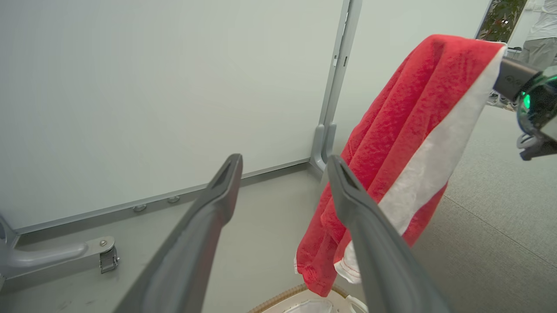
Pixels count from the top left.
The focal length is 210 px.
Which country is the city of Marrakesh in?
Morocco
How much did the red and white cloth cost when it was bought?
The photo doesn't show what the cloth cost, so I can't tell.
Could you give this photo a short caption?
Wrist camera view beside whiteboards
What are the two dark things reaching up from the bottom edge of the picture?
Gripper fingers
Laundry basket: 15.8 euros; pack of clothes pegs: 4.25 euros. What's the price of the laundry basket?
15.8 euros
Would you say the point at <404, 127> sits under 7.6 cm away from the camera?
no
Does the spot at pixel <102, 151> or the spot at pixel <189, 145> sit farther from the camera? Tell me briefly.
The spot at pixel <189, 145>, it's more distant.
